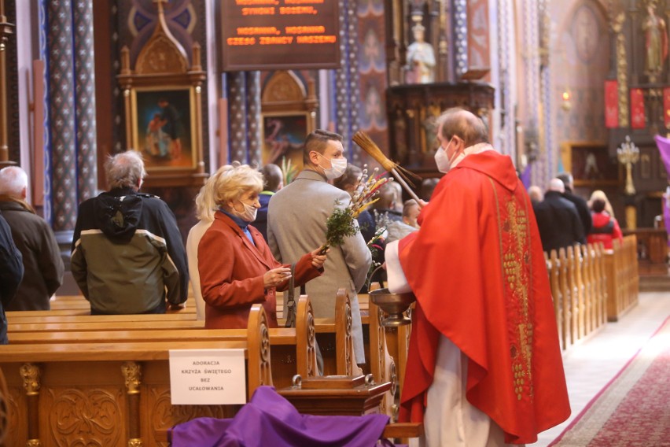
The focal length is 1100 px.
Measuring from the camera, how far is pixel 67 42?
33.7 feet

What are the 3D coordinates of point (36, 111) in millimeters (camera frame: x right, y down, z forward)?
(-2602, -977, 9578)

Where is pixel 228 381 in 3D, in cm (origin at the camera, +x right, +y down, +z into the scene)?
(-42, 62, 430)

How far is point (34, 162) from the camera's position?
31.9 feet

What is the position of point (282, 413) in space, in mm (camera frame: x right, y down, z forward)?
(-183, 665, 3846)

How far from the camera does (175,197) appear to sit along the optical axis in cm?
1205

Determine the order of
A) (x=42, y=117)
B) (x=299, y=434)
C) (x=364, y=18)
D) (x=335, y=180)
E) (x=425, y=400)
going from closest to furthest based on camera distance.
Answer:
(x=299, y=434)
(x=425, y=400)
(x=335, y=180)
(x=42, y=117)
(x=364, y=18)

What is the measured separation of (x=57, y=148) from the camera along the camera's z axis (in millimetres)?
10273

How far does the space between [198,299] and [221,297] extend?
129cm

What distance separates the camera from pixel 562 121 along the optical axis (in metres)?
29.3

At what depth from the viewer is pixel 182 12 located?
11992 millimetres

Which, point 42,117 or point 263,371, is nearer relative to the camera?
point 263,371

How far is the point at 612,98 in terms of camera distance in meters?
29.2

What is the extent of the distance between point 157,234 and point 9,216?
41.3 inches

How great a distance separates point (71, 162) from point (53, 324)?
4.57 m

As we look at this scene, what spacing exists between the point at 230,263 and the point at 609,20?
86.2 feet

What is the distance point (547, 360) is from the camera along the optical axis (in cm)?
470

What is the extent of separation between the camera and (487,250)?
4457 millimetres

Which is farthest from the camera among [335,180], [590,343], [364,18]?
[364,18]

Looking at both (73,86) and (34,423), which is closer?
(34,423)

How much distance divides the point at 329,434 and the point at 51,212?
7.16m

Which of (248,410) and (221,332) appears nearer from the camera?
(248,410)

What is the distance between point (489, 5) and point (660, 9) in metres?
9.74
